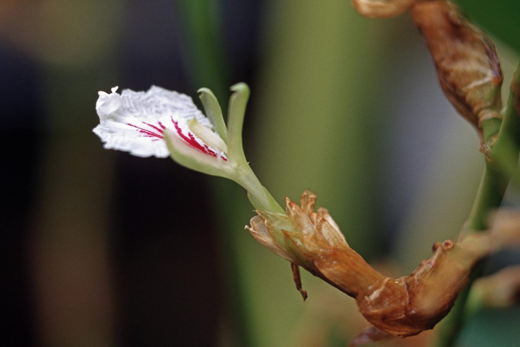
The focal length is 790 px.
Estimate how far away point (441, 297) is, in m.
0.107
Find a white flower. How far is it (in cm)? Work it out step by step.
Pixel: (182, 132)
Opposite edges: (98, 100), (282, 209)
Size in pixels = √((282 - 98)² + (209 - 100)²) = 214 px
Physical size ≈ 3.1 cm
Distance from the camera = focal length × physical size / size in pixels = 790 × 3.1 / 214 = 11.4 cm
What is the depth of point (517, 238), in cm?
10.7
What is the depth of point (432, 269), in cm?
10.9
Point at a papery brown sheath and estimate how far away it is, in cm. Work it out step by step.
Pixel: (362, 278)
Opposite edges: (247, 228), (455, 294)
Size in pixels = √((455 - 247)² + (294 - 228)²) = 218 px
Physical size ≈ 3.0 cm
Distance from the camera = focal length × physical size / size in pixels = 790 × 3.0 / 218 = 10.9 cm
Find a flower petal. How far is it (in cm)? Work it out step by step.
Pixel: (148, 121)
Opposite edges: (99, 117), (210, 126)
Size in pixels = √((210 - 99)² + (126 - 117)²) = 111 px
Physical size ≈ 1.7 cm
Distance from the camera = focal length × physical size / size in pixels = 790 × 1.7 / 111 = 12.1 cm
